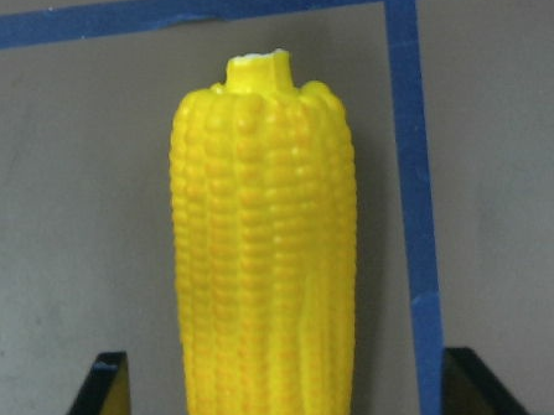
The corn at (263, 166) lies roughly 0.061 m from the fingertips.
